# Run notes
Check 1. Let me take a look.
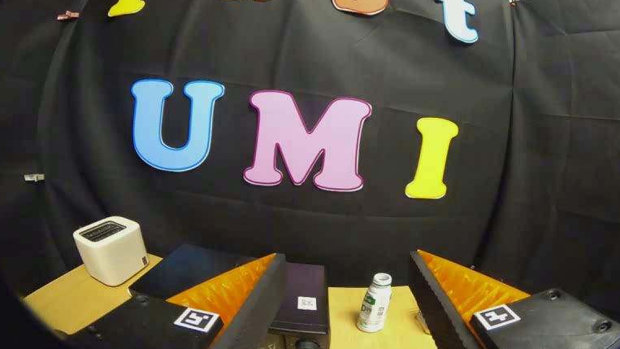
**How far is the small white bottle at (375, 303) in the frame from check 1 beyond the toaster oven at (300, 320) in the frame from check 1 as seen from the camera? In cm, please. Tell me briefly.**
The gap is 12.8cm.

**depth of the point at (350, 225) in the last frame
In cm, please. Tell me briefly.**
About 83.1cm from the camera.

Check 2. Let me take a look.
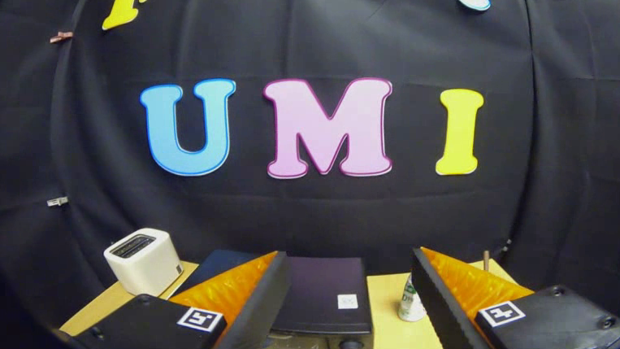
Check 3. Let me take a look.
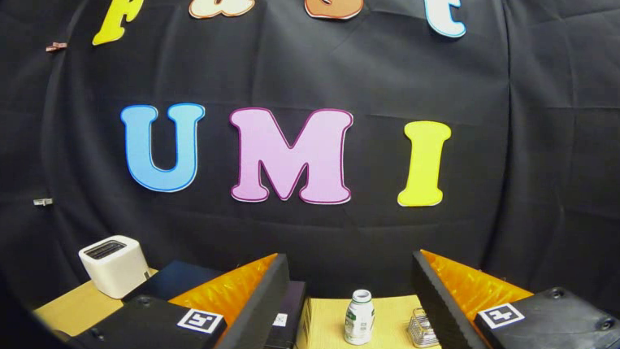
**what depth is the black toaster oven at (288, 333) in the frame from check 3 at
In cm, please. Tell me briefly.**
35.5cm.

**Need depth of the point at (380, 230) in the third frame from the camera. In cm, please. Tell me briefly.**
About 86.0cm.

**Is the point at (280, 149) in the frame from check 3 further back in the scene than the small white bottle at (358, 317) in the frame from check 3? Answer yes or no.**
yes

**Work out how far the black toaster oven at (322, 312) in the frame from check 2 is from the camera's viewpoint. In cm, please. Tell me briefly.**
It's roughly 34.9cm from the lens.

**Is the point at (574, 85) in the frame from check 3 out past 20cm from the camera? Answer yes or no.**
yes

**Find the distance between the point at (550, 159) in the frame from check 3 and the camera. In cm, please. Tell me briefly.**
65.4cm.

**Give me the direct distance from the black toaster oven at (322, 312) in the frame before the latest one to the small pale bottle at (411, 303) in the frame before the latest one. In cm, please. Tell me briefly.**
roughly 24.5cm

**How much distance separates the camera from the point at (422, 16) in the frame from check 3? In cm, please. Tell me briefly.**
Approximately 76.2cm.

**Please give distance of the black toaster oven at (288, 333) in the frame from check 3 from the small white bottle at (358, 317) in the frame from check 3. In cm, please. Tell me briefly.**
They're about 21.3cm apart.

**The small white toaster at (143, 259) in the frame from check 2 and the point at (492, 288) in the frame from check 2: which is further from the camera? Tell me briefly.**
The small white toaster at (143, 259) in the frame from check 2 is farther.

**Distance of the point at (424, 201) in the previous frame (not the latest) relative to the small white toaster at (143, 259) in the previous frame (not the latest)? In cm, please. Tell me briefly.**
Looks like 86.1cm.

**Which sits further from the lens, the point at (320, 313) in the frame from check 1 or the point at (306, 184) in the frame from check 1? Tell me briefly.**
The point at (306, 184) in the frame from check 1 is the farther one.

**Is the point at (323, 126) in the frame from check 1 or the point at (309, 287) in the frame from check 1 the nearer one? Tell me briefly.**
Should be the point at (309, 287) in the frame from check 1.

